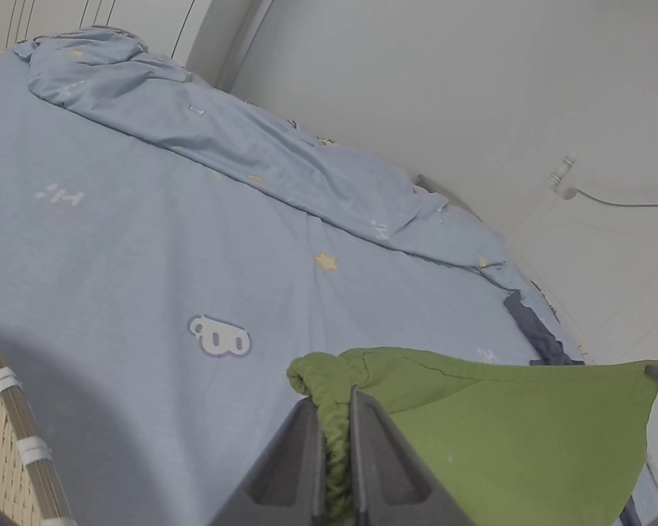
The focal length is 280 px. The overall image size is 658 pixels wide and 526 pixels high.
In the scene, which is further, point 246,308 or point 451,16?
point 451,16

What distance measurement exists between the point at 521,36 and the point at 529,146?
0.629 m

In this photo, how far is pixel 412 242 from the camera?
0.543m

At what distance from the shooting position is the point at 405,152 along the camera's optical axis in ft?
4.830

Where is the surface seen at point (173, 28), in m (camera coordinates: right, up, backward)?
(-0.493, 0.731, -0.633)

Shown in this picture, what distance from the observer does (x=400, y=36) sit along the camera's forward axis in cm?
108.2

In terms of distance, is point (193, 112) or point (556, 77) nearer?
point (193, 112)

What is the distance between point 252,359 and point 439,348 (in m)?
0.258

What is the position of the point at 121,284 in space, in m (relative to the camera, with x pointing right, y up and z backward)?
(-0.169, -0.018, -0.195)

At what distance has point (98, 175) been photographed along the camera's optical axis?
262 mm

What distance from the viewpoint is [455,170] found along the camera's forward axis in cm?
157.6

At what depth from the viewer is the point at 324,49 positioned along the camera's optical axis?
1.113 metres

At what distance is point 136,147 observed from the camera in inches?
13.29

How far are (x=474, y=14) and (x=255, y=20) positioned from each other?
3.546 feet

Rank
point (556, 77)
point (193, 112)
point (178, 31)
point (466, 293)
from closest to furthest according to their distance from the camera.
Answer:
point (193, 112) → point (466, 293) → point (178, 31) → point (556, 77)

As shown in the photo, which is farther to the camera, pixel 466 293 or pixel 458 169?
pixel 458 169

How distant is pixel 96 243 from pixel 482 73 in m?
1.746

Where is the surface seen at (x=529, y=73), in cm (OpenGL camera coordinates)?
(115.1, 108.7, -116.9)

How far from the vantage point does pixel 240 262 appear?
0.947ft

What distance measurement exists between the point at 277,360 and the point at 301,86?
1.377 m

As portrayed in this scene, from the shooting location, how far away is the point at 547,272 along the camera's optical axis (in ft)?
3.211

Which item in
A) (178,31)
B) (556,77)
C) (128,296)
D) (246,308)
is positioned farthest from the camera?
(556,77)

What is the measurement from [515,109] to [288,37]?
1.347 meters
